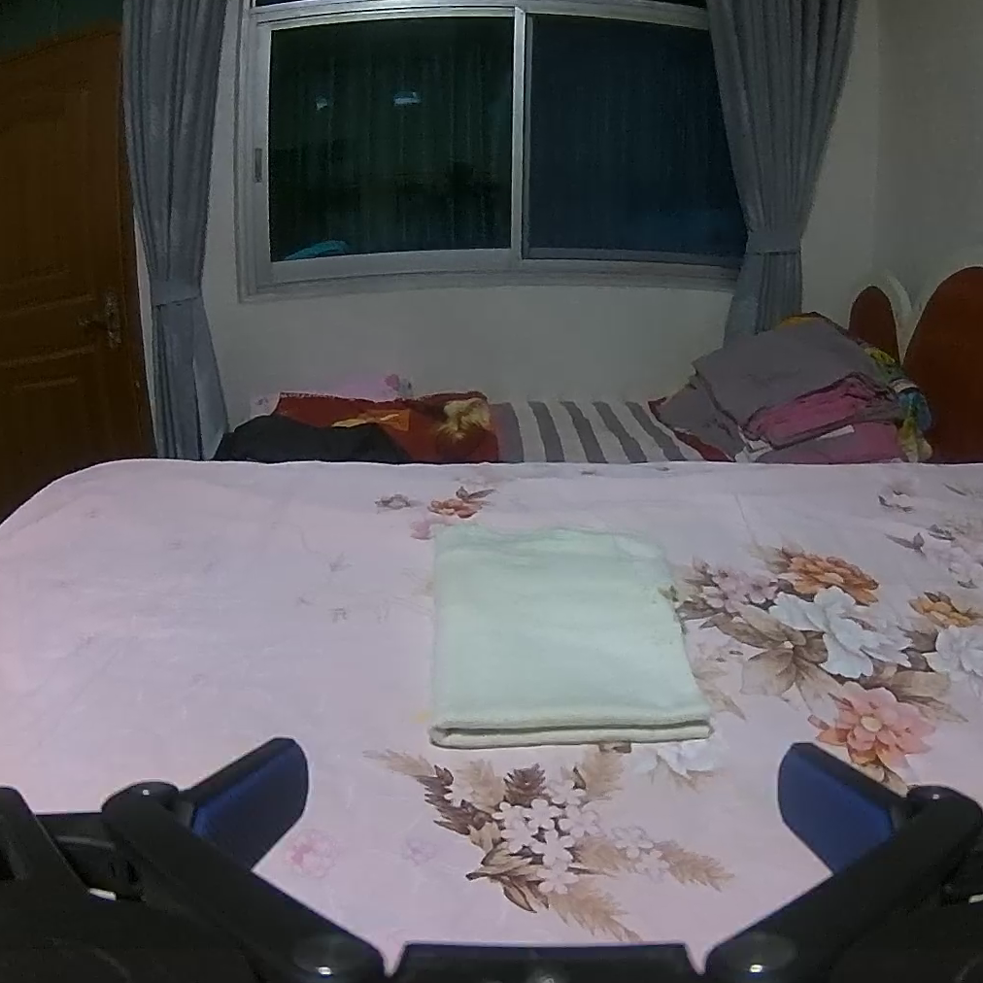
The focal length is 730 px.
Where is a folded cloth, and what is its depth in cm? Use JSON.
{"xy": [560, 640], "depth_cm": 51.7}
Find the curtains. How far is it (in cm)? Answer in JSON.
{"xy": [172, 159], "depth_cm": 170.8}
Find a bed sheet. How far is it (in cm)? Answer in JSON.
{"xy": [128, 616], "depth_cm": 56.4}
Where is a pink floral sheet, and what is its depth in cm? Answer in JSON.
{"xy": [177, 616], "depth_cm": 57.5}
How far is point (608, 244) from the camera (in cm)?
223.2
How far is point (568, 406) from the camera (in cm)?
230.0
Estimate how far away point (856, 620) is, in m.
0.619
